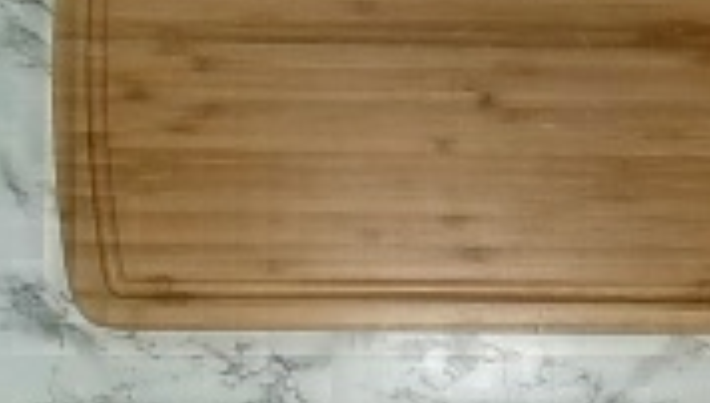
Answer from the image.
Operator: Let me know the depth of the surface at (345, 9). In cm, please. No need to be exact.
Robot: I'd say 58 cm.
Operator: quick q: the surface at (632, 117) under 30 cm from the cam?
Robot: no
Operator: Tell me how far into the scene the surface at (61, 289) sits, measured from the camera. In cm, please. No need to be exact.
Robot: The surface at (61, 289) sits about 60 cm away.
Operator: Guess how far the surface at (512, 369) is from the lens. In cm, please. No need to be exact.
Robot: Approximately 59 cm.
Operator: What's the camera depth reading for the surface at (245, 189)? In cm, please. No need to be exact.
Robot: 58 cm, roughly.
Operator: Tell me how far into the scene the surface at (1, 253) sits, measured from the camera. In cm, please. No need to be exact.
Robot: The depth is 61 cm.
